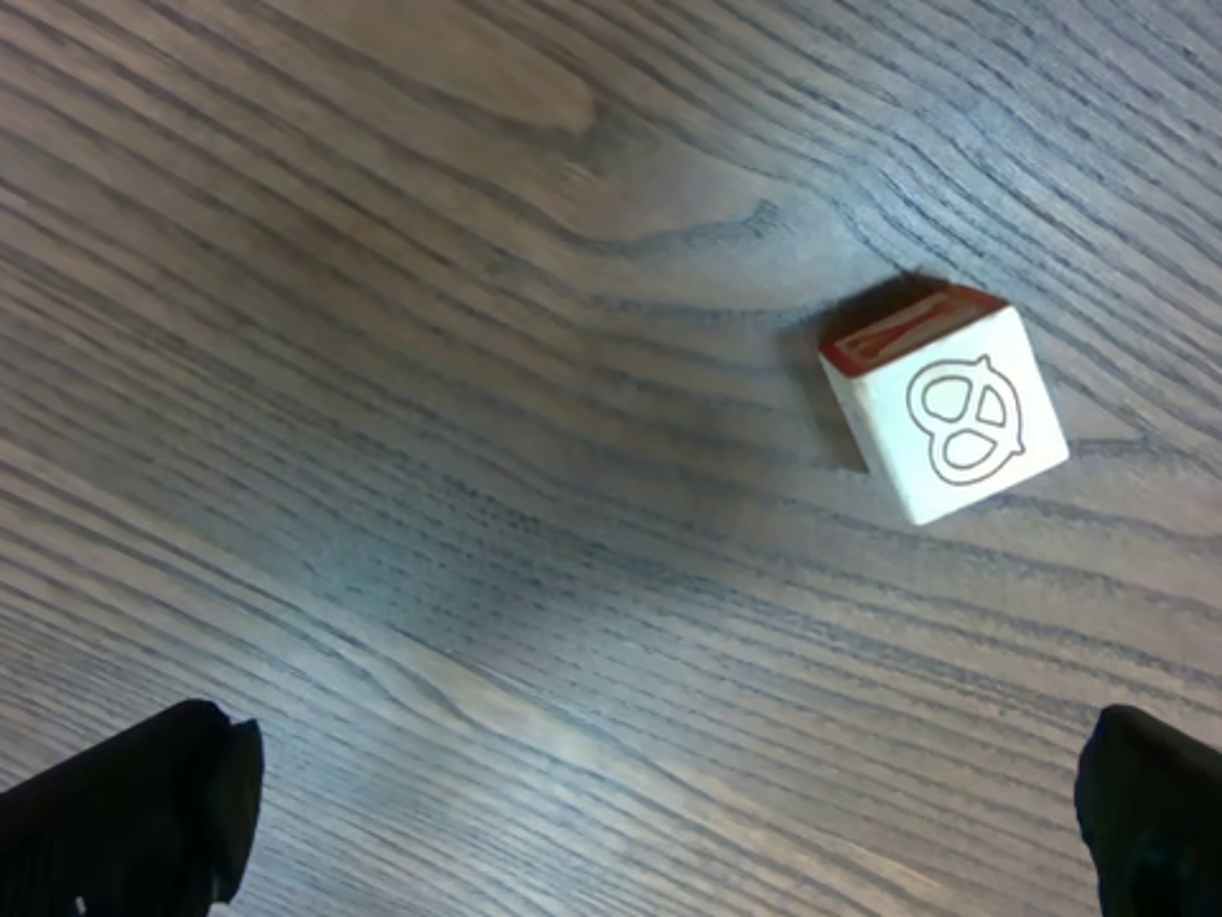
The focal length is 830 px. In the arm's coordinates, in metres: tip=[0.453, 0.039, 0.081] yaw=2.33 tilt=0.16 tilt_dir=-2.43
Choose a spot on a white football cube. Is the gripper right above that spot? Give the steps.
White football cube: at (933, 373)
Where the gripper would land: (632, 499)
Offset right in the picture ≈ 0.050 m
Offset up in the picture ≈ 0.034 m
Picture right, in the arm's axes = (cos(yaw), sin(yaw)) = (cos(2.33), sin(2.33)) = (-0.688, 0.725)
Picture up, in the arm's axes = (-sin(yaw), cos(yaw)) = (-0.725, -0.688)
Move = offset right × picture right + offset up × picture up = 0.050 × (-0.688, 0.725) + 0.034 × (-0.725, -0.688) = (-0.059, 0.013) m
Target = tip + move = (0.453, 0.039) + (-0.059, 0.013) = (0.394, 0.052) m
Length of the move = √((-0.059)² + 0.013²) = 0.060 m
Lined up (within 0.02 m)? 0.060 ≥ 0.02, so no
